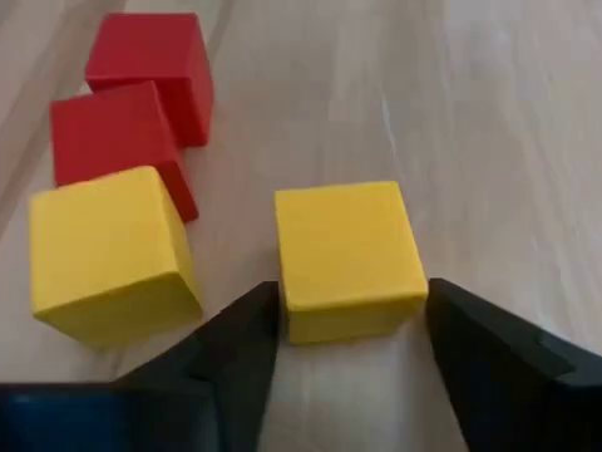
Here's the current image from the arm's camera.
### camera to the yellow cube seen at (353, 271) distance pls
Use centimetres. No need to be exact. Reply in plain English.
The distance between the lens and the yellow cube seen at (353, 271) is 9 centimetres.

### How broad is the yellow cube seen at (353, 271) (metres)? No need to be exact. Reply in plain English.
The real width of the yellow cube seen at (353, 271) is roughly 0.03 metres.

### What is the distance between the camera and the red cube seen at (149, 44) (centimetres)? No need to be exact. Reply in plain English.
The red cube seen at (149, 44) sits 12 centimetres from the camera.

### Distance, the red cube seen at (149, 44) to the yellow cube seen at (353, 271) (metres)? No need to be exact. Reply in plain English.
The 3D distance between the red cube seen at (149, 44) and the yellow cube seen at (353, 271) comes to 0.09 metres.

